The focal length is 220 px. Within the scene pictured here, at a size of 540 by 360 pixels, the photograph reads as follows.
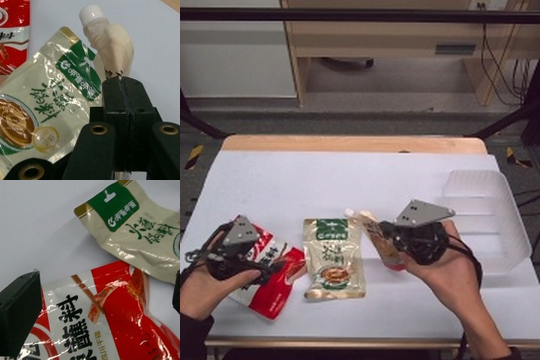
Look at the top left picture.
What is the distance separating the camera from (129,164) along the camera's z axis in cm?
8.2

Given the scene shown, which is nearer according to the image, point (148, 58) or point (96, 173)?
point (96, 173)

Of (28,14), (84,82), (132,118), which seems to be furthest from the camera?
(28,14)

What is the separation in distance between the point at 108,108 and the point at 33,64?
22.0cm

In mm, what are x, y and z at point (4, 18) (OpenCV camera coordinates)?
(-140, -118, 356)

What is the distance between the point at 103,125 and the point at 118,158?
0.68 inches

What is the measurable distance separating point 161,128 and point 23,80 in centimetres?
22.1

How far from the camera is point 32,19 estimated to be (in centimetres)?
37.1

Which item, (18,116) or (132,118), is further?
(18,116)

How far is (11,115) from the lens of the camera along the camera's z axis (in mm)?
238

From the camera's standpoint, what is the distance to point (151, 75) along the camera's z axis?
0.320 m

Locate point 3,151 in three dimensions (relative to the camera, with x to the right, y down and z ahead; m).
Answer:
(-0.088, 0.063, 0.226)

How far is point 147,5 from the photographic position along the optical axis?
43.5 centimetres

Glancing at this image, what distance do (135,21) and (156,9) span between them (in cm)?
7.0

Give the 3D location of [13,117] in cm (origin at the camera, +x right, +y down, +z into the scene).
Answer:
(-8.2, 2.9, 23.7)

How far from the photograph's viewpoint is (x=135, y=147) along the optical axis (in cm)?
7.9

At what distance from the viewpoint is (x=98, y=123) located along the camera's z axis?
0.075 meters

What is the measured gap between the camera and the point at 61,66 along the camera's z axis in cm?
28.6

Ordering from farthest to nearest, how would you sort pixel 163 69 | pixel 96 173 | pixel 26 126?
pixel 163 69
pixel 26 126
pixel 96 173

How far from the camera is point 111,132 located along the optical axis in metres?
0.070

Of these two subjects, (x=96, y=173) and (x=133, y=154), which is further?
(x=133, y=154)

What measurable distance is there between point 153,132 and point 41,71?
9.03 inches

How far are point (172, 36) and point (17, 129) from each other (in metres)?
0.305
